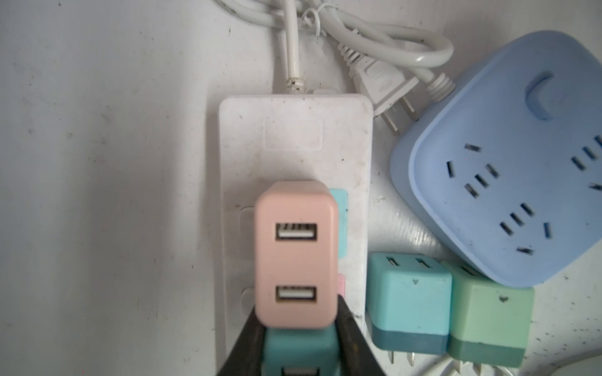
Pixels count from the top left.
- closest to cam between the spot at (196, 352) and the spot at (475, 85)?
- the spot at (475, 85)
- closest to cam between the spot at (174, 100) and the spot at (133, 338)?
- the spot at (174, 100)
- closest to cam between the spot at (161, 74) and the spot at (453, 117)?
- the spot at (453, 117)
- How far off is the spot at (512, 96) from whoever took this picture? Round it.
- 10 cm
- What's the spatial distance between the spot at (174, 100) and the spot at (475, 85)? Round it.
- 17 cm
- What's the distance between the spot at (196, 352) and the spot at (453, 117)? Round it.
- 22 cm
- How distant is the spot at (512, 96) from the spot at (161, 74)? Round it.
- 19 cm
